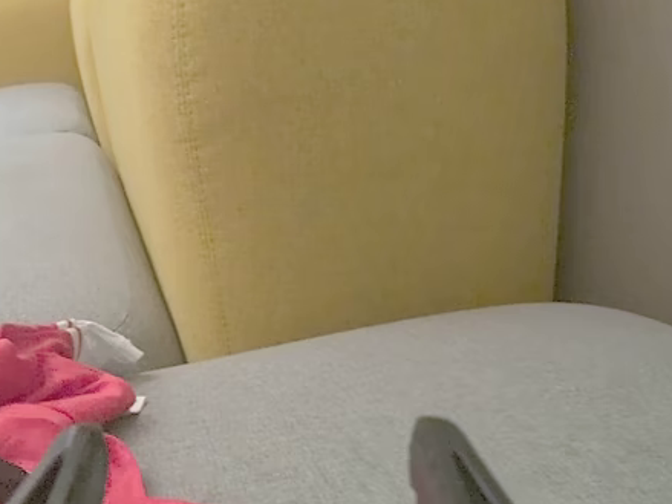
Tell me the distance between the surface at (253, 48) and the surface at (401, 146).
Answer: 12.3 cm
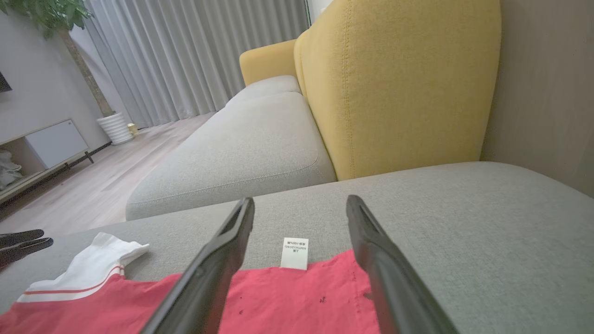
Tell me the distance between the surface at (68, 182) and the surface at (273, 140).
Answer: 242.2 cm
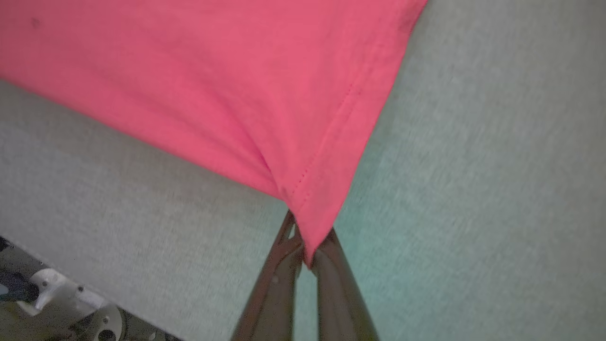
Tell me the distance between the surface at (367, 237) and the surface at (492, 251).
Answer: 8.1 cm
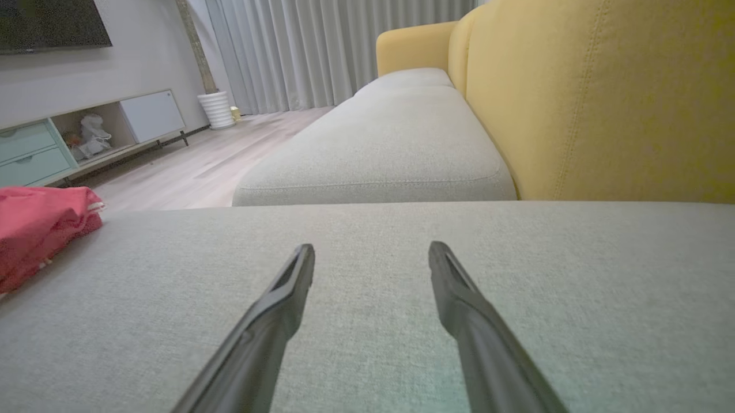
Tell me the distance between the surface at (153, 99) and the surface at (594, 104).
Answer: 288.6 cm
